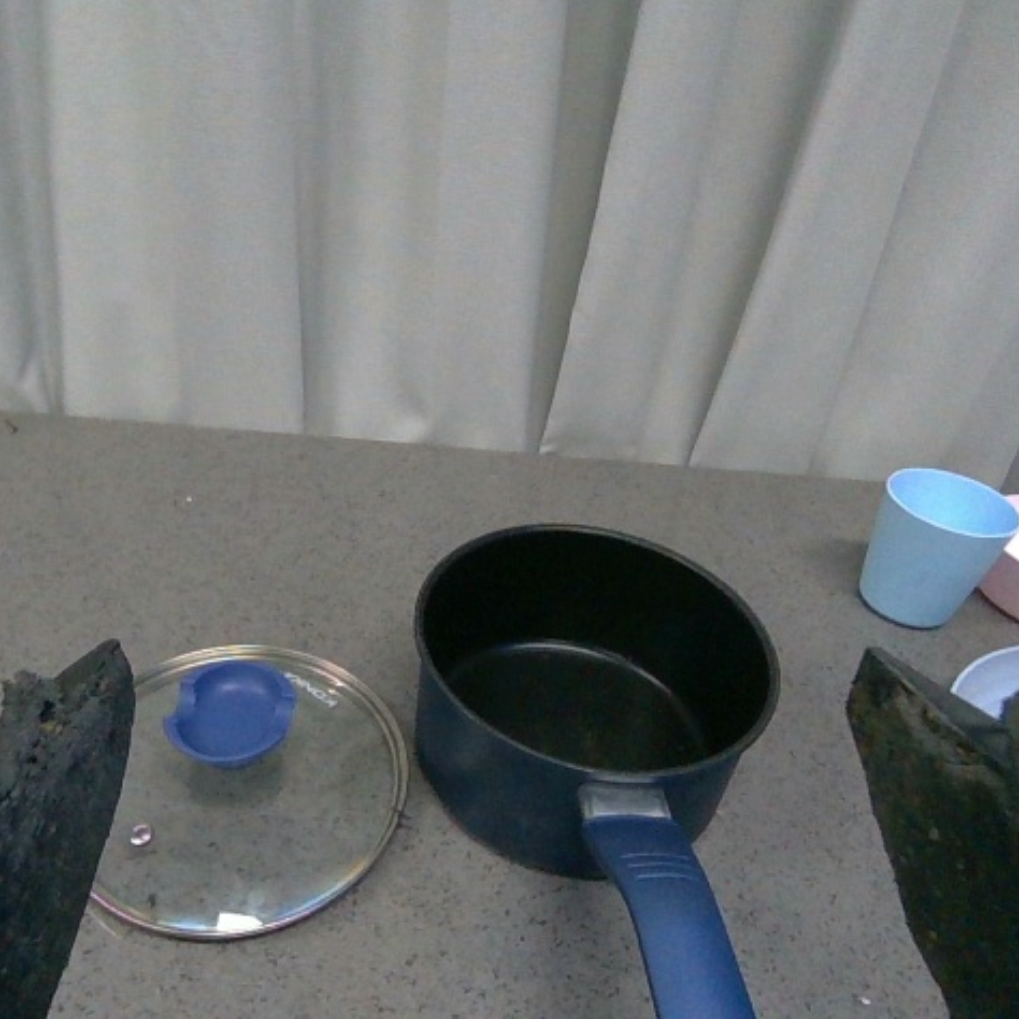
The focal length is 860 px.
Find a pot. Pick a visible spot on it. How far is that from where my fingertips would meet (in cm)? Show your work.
Where the fingertips would meet: pixel (492, 673), depth ≈ 10.2 cm
Pot: pixel (600, 680), depth ≈ 48.8 cm
Ahead = object depth - fingertip depth = 48.8 - 10.2 = 38.6 cm
Right of the fingertips ≈ 10.1 cm
Down from the fingertips ≈ 7.4 cm
Total distance = √(ahead² + right² + down²) = √(38.6² + 10.1² + 7.4²) = 40.6 cm
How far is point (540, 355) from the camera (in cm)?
67.1
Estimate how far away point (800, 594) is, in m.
0.58
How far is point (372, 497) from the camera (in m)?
0.65
